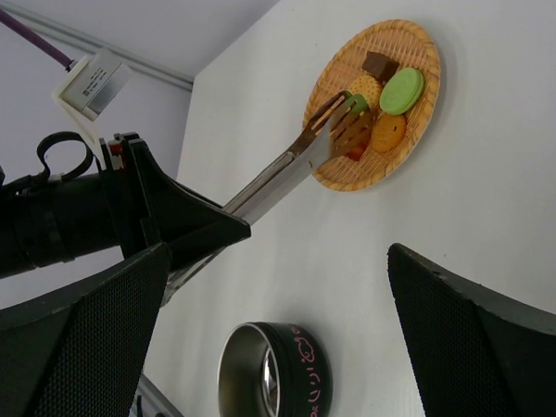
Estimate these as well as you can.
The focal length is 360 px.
### Which way, left or right, should a helper shove the yellow biscuit at pixel 389,129, as seen by the camera, so the gap between it and the gripper grows?
Right

### Measuring the yellow biscuit at pixel 389,129's sideways offset from the gripper along the camera's left-to-right axis, is it negative or positive?
Positive

